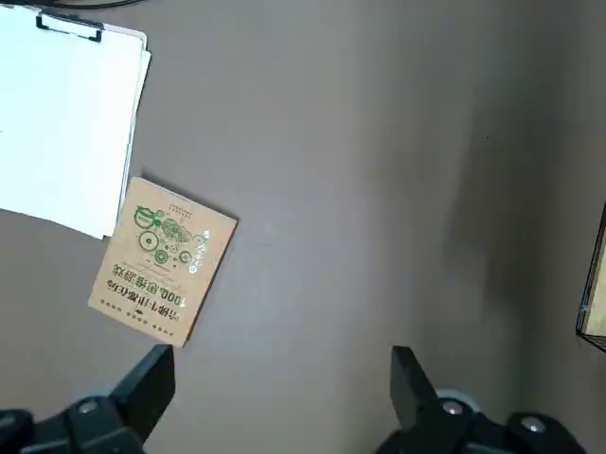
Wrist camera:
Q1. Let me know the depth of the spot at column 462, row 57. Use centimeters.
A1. 51.2 cm

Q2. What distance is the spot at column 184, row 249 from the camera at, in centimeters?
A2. 56.8 cm

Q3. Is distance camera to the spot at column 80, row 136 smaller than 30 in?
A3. yes

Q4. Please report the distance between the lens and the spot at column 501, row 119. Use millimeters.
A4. 524 mm

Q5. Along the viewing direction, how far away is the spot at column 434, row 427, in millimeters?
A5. 87 mm

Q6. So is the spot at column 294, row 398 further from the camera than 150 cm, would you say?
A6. no

